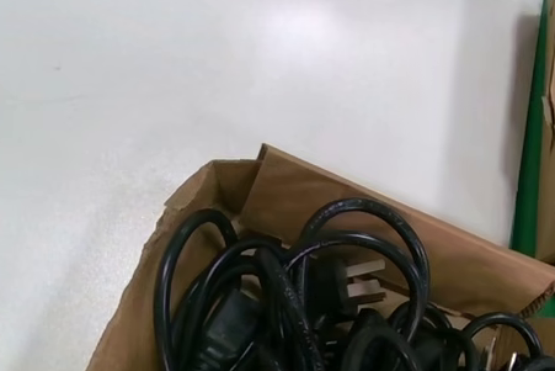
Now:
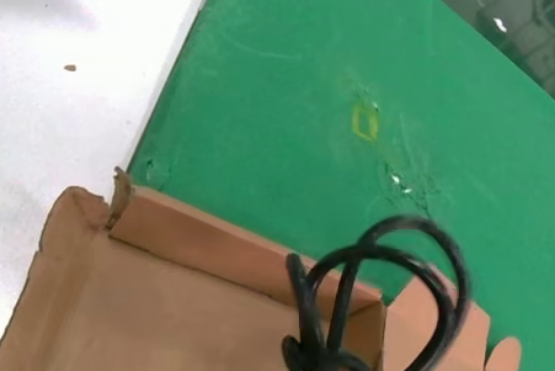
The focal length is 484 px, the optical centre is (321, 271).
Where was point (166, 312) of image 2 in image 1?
out of view
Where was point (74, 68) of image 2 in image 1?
out of view
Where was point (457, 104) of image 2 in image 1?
out of view
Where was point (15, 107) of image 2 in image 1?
out of view
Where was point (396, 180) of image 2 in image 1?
out of view
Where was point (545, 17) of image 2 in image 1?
out of view
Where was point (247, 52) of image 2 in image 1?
out of view
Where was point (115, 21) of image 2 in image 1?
out of view
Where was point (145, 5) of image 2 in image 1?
out of view
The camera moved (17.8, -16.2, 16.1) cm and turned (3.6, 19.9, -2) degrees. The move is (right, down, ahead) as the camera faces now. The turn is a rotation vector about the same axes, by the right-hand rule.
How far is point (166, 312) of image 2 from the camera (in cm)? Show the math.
Match in image 1: out of view, so can't triangulate
Depth: about 29.3 cm
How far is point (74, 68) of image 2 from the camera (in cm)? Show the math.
Match in image 1: out of view, so can't triangulate
Depth: about 31.7 cm
